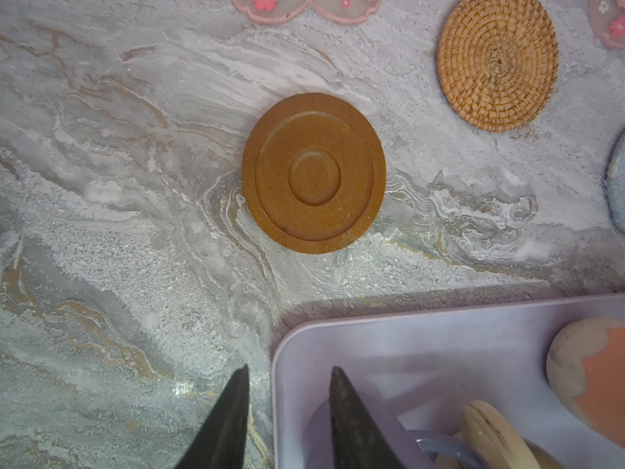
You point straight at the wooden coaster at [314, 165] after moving 1.9 cm to the right and 3.9 cm up.
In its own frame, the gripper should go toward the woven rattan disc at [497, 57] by 16.9 cm to the right and 10.9 cm up.
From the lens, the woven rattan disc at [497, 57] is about 21.4 cm away.
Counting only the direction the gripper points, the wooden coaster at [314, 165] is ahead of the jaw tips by 13.6 cm.
